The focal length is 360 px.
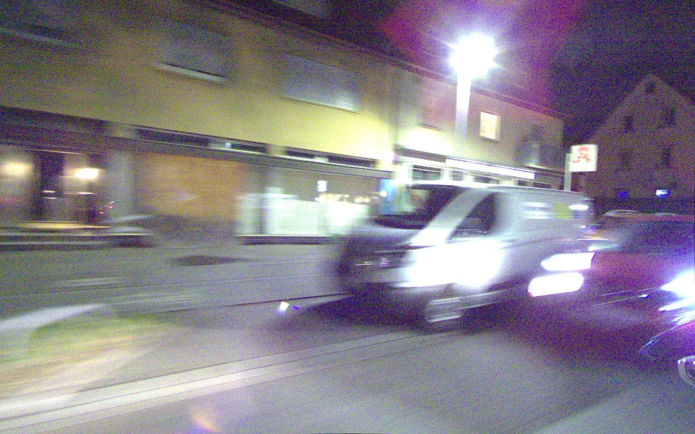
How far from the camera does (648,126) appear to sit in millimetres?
28532

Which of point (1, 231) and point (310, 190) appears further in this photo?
point (310, 190)

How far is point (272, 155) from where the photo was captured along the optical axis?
11.3 m

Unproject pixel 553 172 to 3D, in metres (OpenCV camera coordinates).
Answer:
(11.32, -2.53, 19.85)

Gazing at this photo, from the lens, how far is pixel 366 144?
1385 cm

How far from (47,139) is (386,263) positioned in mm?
9389

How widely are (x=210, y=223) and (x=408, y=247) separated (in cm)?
781

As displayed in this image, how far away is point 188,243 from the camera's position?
10.2 m

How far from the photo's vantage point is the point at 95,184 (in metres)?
16.2

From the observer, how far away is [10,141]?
9.51 metres

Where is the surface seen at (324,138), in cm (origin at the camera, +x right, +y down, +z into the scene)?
(-92, -285, 1298)

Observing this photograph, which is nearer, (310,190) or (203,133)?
(203,133)

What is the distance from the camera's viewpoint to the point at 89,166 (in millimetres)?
16067

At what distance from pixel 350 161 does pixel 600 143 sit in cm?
2738

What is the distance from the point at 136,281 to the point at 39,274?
170 centimetres

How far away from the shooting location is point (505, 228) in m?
5.11

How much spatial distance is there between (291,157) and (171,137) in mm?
4023

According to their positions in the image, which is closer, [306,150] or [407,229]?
[407,229]

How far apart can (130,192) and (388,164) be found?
907 cm

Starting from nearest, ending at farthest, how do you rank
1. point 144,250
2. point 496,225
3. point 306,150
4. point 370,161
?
point 496,225, point 144,250, point 306,150, point 370,161

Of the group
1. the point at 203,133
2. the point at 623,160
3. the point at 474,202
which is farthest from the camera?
the point at 623,160

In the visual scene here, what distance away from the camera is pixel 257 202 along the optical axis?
1218 cm

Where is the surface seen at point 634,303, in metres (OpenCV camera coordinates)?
(3.02, 0.85, 3.78)
